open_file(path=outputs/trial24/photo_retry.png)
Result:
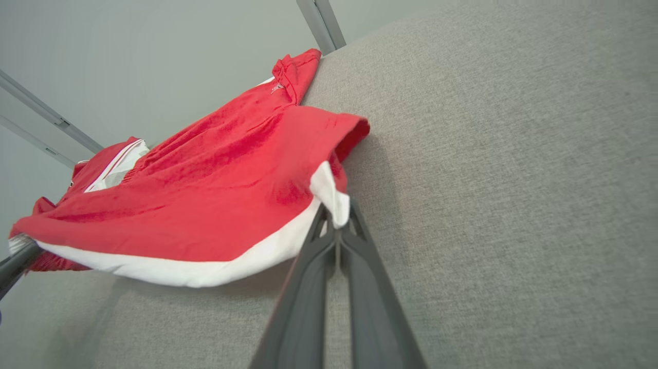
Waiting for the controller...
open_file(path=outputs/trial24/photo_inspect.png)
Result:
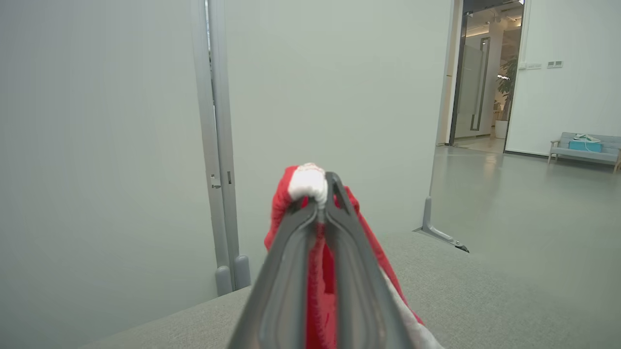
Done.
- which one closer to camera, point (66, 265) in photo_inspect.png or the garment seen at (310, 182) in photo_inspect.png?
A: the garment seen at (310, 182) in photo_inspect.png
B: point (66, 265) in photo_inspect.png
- A: the garment seen at (310, 182) in photo_inspect.png
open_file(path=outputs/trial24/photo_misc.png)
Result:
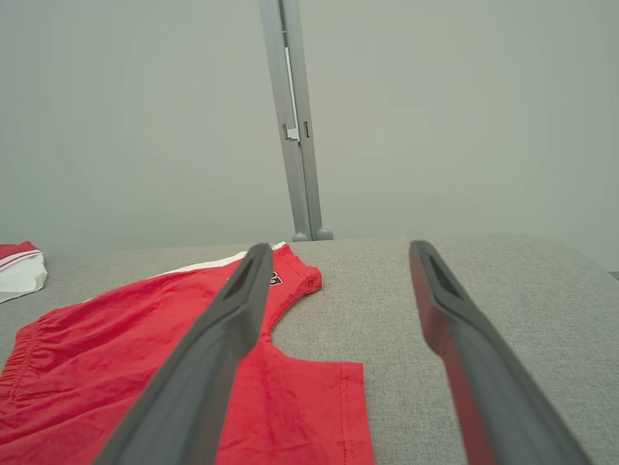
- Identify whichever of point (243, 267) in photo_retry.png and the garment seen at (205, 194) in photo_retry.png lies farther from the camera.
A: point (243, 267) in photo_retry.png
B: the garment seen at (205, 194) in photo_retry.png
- B: the garment seen at (205, 194) in photo_retry.png
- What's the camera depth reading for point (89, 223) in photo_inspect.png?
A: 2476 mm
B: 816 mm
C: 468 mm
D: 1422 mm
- C: 468 mm
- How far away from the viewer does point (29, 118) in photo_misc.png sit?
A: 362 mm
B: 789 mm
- B: 789 mm
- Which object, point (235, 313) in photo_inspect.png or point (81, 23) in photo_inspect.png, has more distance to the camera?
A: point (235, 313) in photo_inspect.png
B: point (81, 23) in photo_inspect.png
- B: point (81, 23) in photo_inspect.png
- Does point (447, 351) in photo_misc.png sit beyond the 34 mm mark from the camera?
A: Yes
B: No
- A: Yes
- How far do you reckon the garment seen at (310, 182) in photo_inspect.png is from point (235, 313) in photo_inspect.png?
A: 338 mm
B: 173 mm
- A: 338 mm
